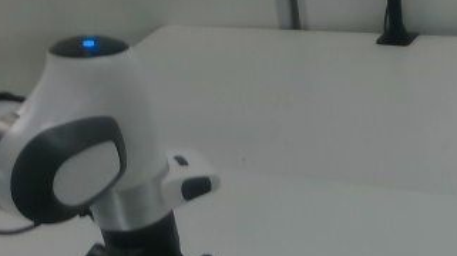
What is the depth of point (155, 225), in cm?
84.7
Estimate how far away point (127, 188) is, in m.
0.798
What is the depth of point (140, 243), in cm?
84.3
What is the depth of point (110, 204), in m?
0.807
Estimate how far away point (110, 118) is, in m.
0.747
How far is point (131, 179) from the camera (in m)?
0.796
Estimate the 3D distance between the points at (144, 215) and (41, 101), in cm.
15.5
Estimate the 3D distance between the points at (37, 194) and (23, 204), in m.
0.015
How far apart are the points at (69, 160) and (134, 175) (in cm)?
9.9
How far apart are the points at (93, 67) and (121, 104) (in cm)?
4.2
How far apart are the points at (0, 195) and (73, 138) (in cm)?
7.6
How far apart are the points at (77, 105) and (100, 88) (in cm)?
2.6
